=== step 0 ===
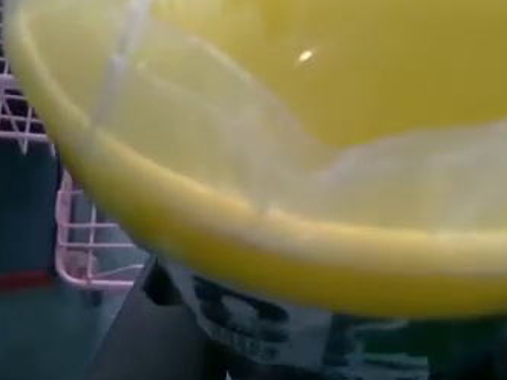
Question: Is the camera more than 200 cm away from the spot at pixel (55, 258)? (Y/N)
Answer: N

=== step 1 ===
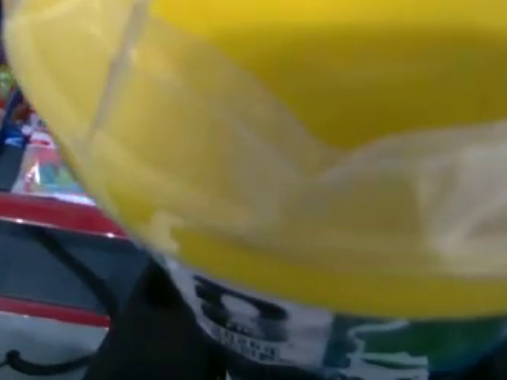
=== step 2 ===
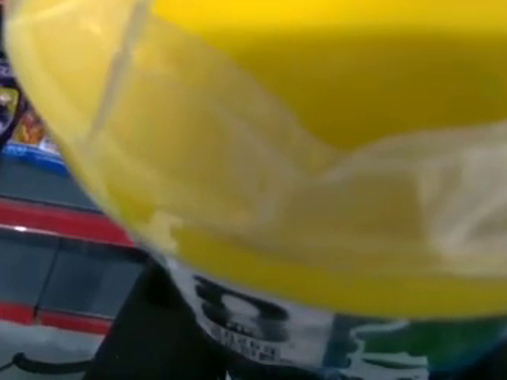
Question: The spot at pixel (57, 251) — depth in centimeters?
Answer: ~103.7 cm

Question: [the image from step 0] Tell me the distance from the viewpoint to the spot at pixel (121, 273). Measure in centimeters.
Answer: ~93.3 cm

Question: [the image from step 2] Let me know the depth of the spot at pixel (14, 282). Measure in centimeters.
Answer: ~100.5 cm

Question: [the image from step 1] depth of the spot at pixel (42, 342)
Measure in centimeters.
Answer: ~102.6 cm

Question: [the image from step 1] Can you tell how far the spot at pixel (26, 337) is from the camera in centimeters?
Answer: ~102.7 cm

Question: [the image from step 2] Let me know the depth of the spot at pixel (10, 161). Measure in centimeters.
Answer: ~68.0 cm

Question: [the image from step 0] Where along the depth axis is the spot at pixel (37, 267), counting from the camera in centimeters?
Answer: ~91.6 cm

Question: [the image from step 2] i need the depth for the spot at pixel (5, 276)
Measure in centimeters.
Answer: ~100.8 cm

